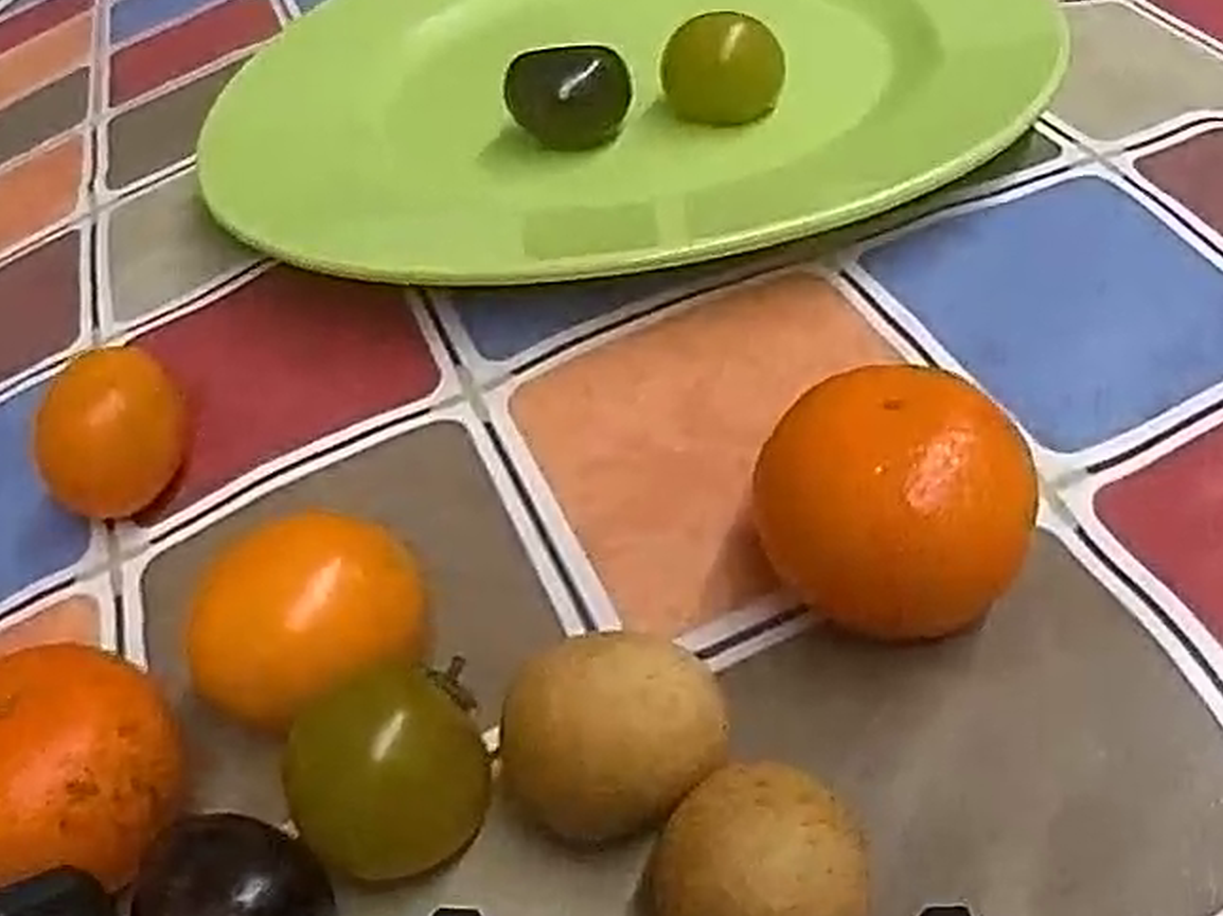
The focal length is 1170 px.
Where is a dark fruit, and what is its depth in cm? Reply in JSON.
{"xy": [233, 905], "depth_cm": 13.2}
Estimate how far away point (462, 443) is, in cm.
20.7
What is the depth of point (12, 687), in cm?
14.2
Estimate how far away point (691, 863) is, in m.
0.13
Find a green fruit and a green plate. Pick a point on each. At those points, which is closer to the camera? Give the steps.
Green fruit: pixel (381, 759), depth ≈ 14.1 cm
Green plate: pixel (360, 144), depth ≈ 26.8 cm
Depths: 14.1 < 26.8
Answer: green fruit
